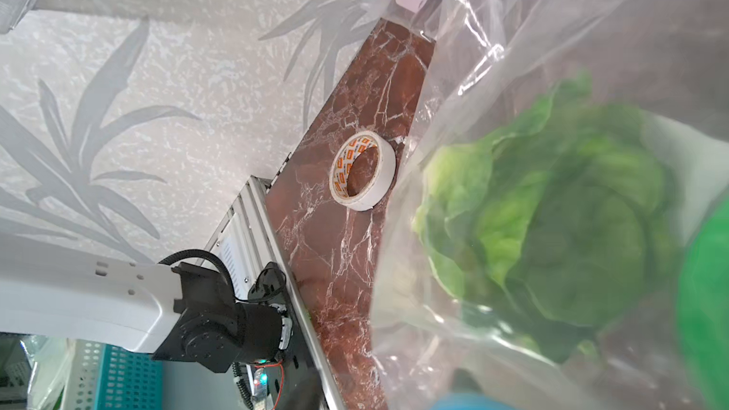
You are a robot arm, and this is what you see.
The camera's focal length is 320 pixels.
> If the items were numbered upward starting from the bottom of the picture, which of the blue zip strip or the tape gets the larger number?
the tape
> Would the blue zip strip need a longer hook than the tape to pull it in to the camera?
no
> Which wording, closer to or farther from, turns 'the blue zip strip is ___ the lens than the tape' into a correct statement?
closer to
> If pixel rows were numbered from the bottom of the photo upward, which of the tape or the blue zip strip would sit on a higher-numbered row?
the tape
